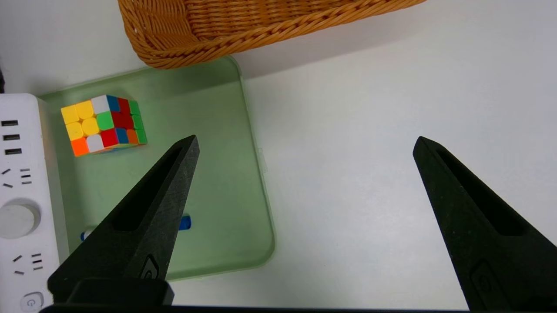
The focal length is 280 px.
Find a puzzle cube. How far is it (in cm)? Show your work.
Position in the image: (103, 122)
Edge pixels: (98, 96), (108, 150)
Apparent size = √((108 − 98)² + (150 − 96)²) = 55 px
True size ≈ 5.9 cm
Depth = focal length × true size ÷ apparent size = 280 × 5.9 ÷ 55 = 30.0 cm
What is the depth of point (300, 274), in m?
0.356
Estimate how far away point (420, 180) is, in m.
0.335
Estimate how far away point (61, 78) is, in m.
0.364
